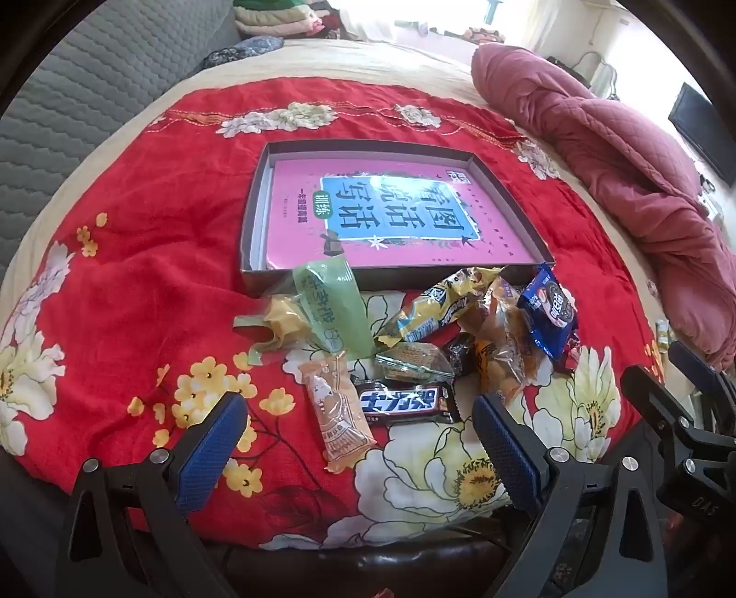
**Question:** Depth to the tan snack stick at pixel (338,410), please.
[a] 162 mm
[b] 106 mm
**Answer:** a

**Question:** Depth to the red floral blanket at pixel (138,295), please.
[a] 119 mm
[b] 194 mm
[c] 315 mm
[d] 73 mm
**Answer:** b

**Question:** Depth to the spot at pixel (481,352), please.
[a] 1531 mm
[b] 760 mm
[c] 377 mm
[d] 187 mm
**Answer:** d

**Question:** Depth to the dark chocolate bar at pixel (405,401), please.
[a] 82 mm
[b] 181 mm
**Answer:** b

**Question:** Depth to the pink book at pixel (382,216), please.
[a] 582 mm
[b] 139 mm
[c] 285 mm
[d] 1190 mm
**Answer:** c

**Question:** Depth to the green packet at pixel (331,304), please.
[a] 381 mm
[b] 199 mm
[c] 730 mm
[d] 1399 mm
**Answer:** b

